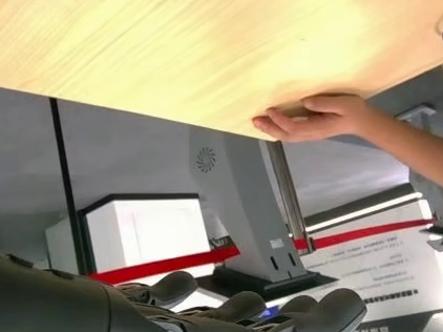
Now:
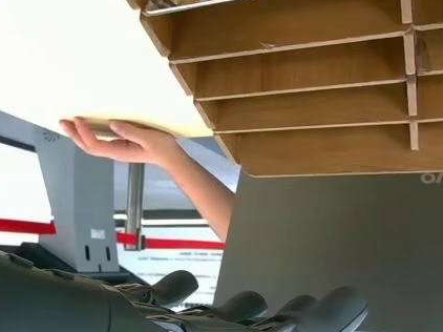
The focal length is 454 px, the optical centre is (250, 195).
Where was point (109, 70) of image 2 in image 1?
[313, 32]
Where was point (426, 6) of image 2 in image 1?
out of view
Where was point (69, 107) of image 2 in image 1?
[265, 98]
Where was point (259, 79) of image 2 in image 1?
out of view
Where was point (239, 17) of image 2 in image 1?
out of view
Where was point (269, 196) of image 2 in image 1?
out of view
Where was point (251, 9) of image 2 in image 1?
out of view
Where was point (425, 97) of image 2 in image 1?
out of view
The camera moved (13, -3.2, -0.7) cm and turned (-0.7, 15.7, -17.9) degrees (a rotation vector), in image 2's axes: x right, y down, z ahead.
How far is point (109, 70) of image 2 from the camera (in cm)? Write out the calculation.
Same point in image 1: (313, 32)
Lens distortion: small
With the camera's turn undone = (313, 32) rotated by (0.7, -15.7, 17.9) degrees = (238, 36)
Parallax in x = 238 − 109 = 129 px
Pixels from centre = 238 − 250 = -12 px
Depth = (focal length × move right − pixels from centre × move ahead) / parallax = (454 × 13 − (-12) × (-0.7)) / 129 = (5902 − 8.4) / 129 = 5893.6 / 129 = 45.7 cm
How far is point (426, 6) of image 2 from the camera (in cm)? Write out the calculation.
Same point in image 1: out of view, so can't triangulate
Depth ≈ 16.6 cm
